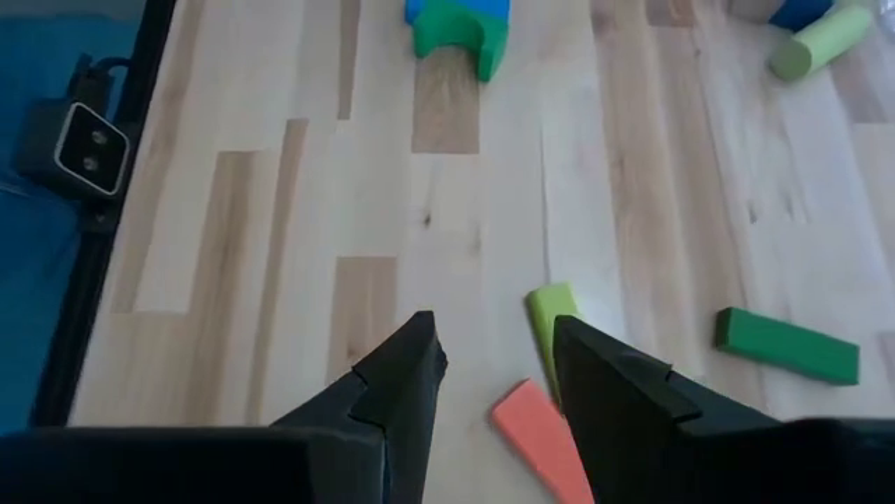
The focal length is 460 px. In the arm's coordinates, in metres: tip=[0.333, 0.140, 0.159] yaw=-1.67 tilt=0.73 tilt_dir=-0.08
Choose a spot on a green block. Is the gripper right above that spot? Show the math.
Green block: pixel (753, 336)
Where the gripper would land: (477, 387)
Error right in the picture ≈ 0.158 m
Error up in the picture ≈ 0.027 m
Picture right, in the arm's axes = (cos(yaw), sin(yaw)) = (cos(-1.67), sin(-1.67)) = (-0.099, -0.995)
Picture up, in the arm's axes = (-sin(yaw), cos(yaw)) = (0.995, -0.099)
Move = error right × picture right + error up × picture up = 0.158 × (-0.099, -0.995) + 0.027 × (0.995, -0.099) = (0.011, -0.160) m
New position = tip + move = (0.333, 0.140) + (0.011, -0.160) = (0.344, -0.020) m
Length of the move = √(0.011² + (-0.160)²) = 0.160 m
Lined up (within 0.02 m)? 0.160 ≥ 0.02, so no
